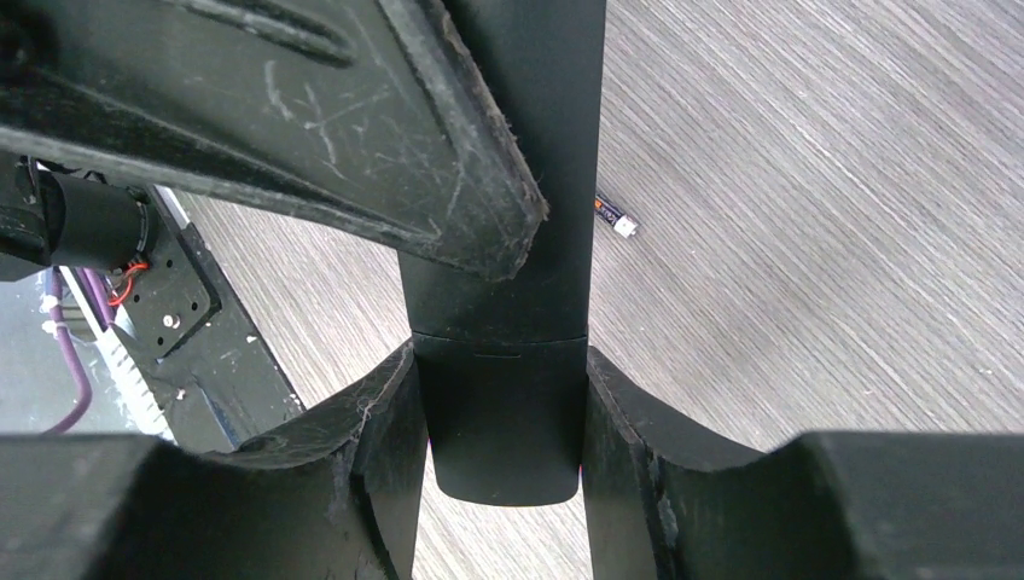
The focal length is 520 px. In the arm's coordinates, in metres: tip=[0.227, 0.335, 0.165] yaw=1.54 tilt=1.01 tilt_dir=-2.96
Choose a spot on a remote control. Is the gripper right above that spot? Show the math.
Remote control: at (501, 435)
Going straight down, the gripper lands at: (504, 350)
Error right in the image ≈ 0.007 m
Error up in the image ≈ -0.019 m
Image right, in the arm's axes = (cos(yaw), sin(yaw)) = (cos(1.54), sin(1.54)) = (0.031, 1.000)
Image up, in the arm's axes = (-sin(yaw), cos(yaw)) = (-1.000, 0.031)
Move = error right × image right + error up × image up = 0.007 × (0.031, 1.000) + (-0.019) × (-1.000, 0.031) = (0.019, 0.006) m
Goal = tip + move = (0.227, 0.335) + (0.019, 0.006) = (0.246, 0.341) m
Length of the move = √(0.019² + 0.006²) = 0.01992 m
Lined up (within 0.02 m)? 0.01992 < 0.02, so yes
